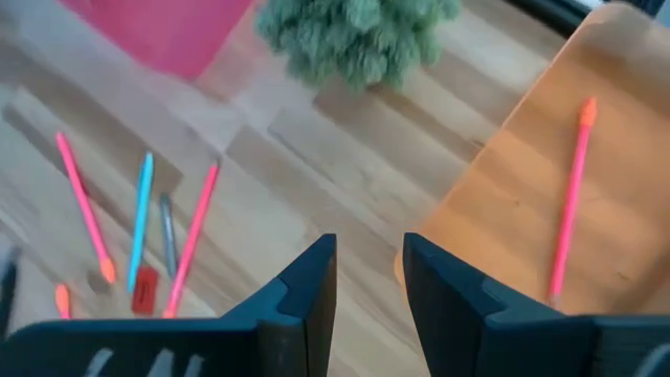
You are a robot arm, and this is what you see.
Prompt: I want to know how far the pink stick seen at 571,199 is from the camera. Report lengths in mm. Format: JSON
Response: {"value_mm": 291}

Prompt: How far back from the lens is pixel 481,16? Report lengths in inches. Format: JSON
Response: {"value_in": 12.4}

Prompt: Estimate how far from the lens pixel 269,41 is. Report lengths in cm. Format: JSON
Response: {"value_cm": 24.3}

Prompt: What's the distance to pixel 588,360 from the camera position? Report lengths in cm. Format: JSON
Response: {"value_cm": 3.7}

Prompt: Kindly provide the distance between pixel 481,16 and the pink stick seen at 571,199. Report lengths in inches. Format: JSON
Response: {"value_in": 7.3}

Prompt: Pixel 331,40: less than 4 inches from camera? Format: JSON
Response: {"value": false}

